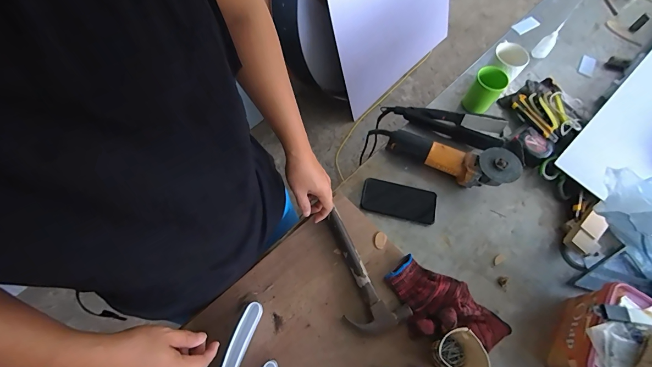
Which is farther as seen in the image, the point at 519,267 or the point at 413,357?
the point at 519,267

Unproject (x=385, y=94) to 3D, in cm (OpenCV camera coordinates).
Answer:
(31.9, -47.9, 176.7)

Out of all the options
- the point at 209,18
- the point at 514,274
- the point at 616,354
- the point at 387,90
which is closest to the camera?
the point at 209,18

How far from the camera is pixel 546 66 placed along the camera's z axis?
949 mm

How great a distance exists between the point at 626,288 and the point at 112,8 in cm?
81.2

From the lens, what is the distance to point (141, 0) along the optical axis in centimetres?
21.4

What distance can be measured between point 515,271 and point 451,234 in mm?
150

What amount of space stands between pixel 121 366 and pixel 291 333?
291 millimetres

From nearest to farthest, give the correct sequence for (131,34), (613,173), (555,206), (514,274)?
(131,34)
(613,173)
(514,274)
(555,206)

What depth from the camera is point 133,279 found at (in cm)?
38.3

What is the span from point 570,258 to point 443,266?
285 mm

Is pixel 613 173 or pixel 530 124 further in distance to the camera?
pixel 530 124

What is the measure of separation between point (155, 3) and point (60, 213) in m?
0.17

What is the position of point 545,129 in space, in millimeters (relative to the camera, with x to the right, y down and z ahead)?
(543, -133, 811)

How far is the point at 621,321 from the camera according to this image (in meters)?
0.54

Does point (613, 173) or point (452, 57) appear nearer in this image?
point (613, 173)

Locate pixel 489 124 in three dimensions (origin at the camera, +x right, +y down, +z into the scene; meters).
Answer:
(0.392, -0.140, 0.786)

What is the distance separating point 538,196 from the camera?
30.82 inches

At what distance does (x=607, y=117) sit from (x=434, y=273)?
2.786ft

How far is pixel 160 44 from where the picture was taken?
238 millimetres

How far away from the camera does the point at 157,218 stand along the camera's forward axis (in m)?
0.33

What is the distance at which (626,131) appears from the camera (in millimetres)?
910

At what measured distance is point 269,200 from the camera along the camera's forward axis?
0.59 m
